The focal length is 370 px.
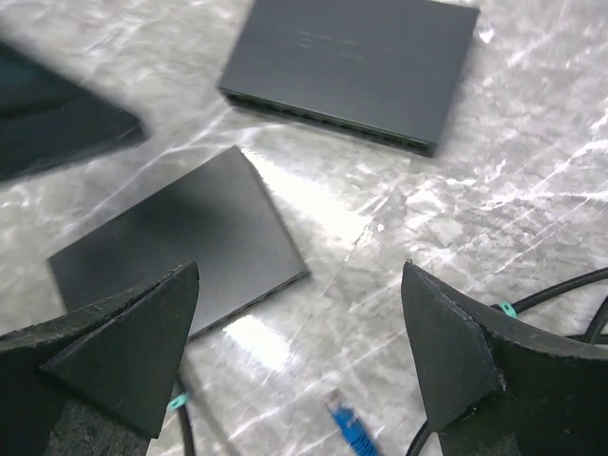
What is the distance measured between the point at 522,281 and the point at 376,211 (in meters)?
0.101

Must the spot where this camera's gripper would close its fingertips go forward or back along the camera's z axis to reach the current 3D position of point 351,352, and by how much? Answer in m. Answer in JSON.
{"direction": "forward", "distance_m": 0.092}

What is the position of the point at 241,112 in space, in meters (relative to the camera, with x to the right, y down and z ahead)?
(-0.053, -0.087, 0.287)

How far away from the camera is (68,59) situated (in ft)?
1.065

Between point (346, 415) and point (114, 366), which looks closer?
point (114, 366)

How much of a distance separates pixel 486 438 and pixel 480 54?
0.265m

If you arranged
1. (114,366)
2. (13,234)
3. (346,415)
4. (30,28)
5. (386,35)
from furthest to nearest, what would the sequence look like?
(30,28) > (13,234) > (386,35) > (346,415) > (114,366)

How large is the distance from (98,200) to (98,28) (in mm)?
158

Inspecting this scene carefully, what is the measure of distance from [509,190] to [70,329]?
0.250m

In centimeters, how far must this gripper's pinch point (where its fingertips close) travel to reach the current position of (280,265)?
9.0

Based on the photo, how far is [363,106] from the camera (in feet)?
0.804

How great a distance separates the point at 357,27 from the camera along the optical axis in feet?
0.840

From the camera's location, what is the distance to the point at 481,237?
0.242 m

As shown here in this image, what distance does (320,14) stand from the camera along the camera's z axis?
26.3 centimetres

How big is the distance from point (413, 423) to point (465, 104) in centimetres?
21.4

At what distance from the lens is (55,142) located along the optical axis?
0.478 feet

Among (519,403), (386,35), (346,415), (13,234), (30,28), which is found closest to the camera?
(519,403)

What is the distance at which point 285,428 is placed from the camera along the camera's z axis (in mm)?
239

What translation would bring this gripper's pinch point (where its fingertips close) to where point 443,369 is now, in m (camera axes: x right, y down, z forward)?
(0.041, 0.020, -0.048)

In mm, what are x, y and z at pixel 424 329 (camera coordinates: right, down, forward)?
(36, 32, 117)

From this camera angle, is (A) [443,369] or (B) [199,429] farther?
(B) [199,429]

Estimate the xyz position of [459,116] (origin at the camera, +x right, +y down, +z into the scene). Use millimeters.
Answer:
(103, -76, 259)

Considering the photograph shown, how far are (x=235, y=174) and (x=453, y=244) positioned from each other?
5.97 inches

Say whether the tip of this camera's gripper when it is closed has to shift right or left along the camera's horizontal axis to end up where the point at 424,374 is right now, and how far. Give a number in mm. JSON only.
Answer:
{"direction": "right", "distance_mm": 41}

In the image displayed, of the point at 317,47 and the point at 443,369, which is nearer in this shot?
the point at 443,369

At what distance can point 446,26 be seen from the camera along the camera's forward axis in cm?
24.5

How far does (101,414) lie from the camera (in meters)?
0.082
